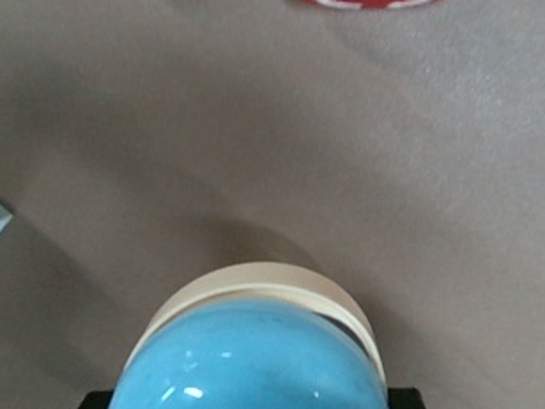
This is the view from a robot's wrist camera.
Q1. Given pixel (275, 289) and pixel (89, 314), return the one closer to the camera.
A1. It looks like pixel (275, 289) is nearer.

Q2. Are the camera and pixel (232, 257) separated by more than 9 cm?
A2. yes

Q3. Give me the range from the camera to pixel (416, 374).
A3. Approximately 18.4 cm.

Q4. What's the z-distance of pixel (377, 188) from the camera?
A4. That's 17.5 cm.

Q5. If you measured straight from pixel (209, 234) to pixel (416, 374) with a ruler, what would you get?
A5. My estimate is 6.7 cm.

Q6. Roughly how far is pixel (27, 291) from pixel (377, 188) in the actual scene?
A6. Close to 9.7 cm.

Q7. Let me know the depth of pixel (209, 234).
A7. 18.1 cm.

